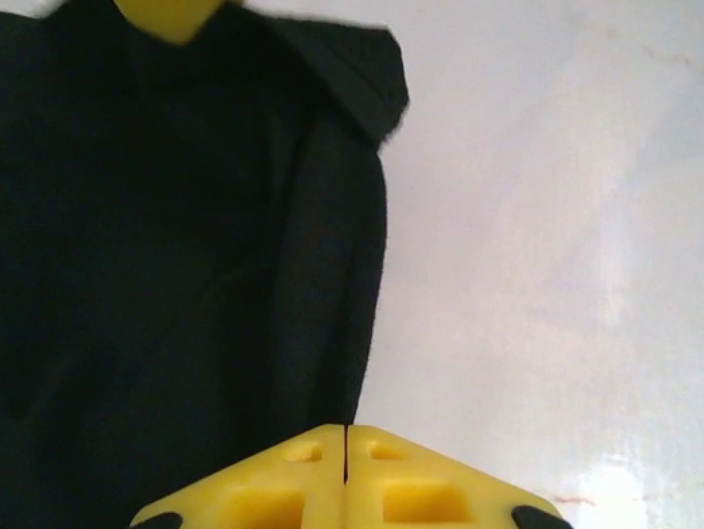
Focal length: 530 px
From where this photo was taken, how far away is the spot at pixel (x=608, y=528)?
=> The spot at pixel (x=608, y=528) sits 6.1 in from the camera.
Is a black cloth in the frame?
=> yes
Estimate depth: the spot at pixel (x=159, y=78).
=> The distance between the camera and the spot at pixel (x=159, y=78) comes out to 8.3 in.
